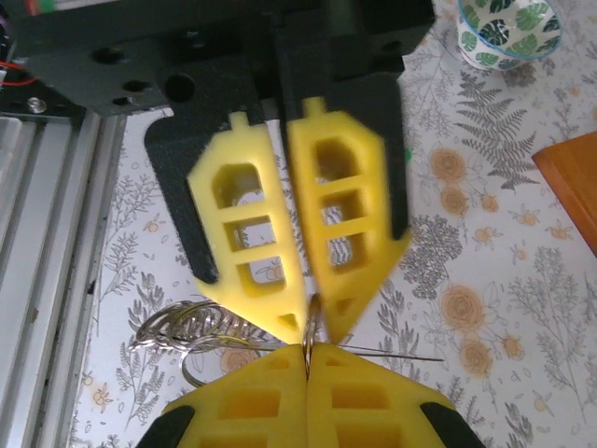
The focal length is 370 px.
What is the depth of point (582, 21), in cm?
50.4
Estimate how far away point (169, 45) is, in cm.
7.4
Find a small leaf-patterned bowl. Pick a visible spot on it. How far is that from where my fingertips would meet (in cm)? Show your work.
Where the fingertips would meet: at (305, 362), depth: about 9.3 cm
Small leaf-patterned bowl: at (502, 33), depth: about 44.7 cm
Ahead = object depth - fingertip depth = 44.7 - 9.3 = 35.4 cm
Right of the fingertips: about 24.8 cm
Down from the fingertips: about -27.2 cm
Distance = sqrt(ahead^2 + right^2 + down^2) = sqrt(35.4^2 + 24.8^2 + (-27.2)^2) = 51.1 cm
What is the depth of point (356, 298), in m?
0.094
